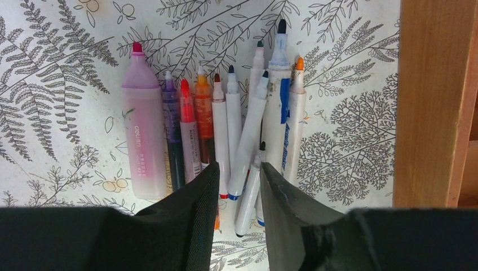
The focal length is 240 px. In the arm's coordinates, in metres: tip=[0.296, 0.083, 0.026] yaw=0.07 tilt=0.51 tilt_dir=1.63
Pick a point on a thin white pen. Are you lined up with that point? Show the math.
Thin white pen: pixel (257, 103)
Where the gripper would land: (240, 160)
Offset right in the image ~ 0.011 m
Offset up in the image ~ 0.038 m
Image right, in the arm's axes = (cos(yaw), sin(yaw)) = (cos(0.07), sin(0.07)) = (0.998, 0.070)
Image up, in the arm's axes = (-sin(yaw), cos(yaw)) = (-0.070, 0.998)
Move = offset right * image right + offset up * image up = 0.011 * (0.998, 0.070) + 0.038 * (-0.070, 0.998) = (0.008, 0.039) m
Target = tip + move = (0.296, 0.083) + (0.008, 0.039) = (0.304, 0.122) m
Distance to move = sqrt(0.008**2 + 0.039**2) = 0.040 m
Lined up (within 0.02 m)? 0.040 >= 0.02, so no
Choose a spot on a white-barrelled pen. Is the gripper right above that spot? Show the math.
White-barrelled pen: pixel (246, 210)
Where the gripper would land: (240, 160)
Offset right in the image ~ 0.004 m
Offset up in the image ~ -0.041 m
Image right, in the arm's axes = (cos(yaw), sin(yaw)) = (cos(0.07), sin(0.07)) = (0.998, 0.070)
Image up, in the arm's axes = (-sin(yaw), cos(yaw)) = (-0.070, 0.998)
Move = offset right * image right + offset up * image up = 0.004 * (0.998, 0.070) + (-0.041) * (-0.070, 0.998) = (0.007, -0.041) m
Target = tip + move = (0.296, 0.083) + (0.007, -0.041) = (0.303, 0.042) m
Distance to move = sqrt(0.007**2 + (-0.041)**2) = 0.042 m
Lined up (within 0.02 m)? 0.042 >= 0.02, so no
